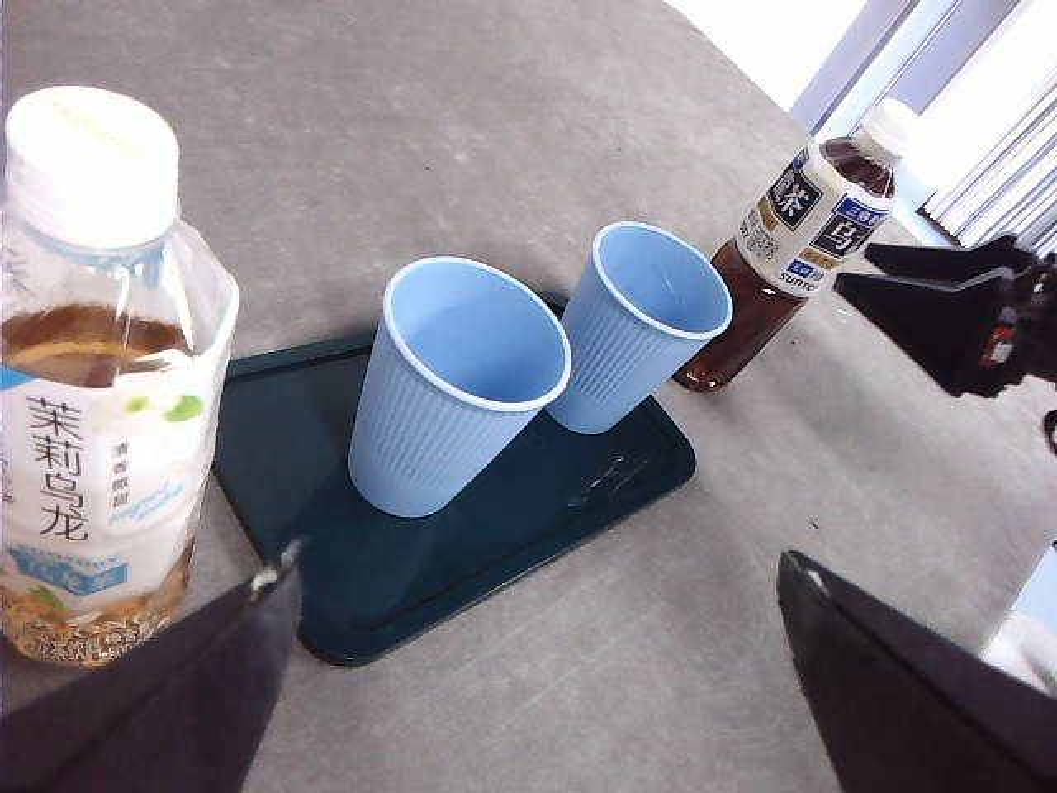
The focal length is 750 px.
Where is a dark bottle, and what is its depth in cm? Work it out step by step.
Pixel: (793, 250)
Edges: (741, 223), (818, 288)
Size in pixels = √((818 − 741)² + (288 − 223)²) = 101 px
Actual size ≈ 6.2 cm
Depth = focal length × actual size / size in pixels = 750 × 6.2 / 101 = 46.0 cm
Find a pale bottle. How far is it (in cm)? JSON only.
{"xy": [91, 380], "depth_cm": 16.3}
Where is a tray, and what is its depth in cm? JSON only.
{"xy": [496, 546], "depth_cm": 38.3}
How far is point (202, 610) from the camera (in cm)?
10.2
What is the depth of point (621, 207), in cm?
64.8
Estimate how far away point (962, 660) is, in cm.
8.6
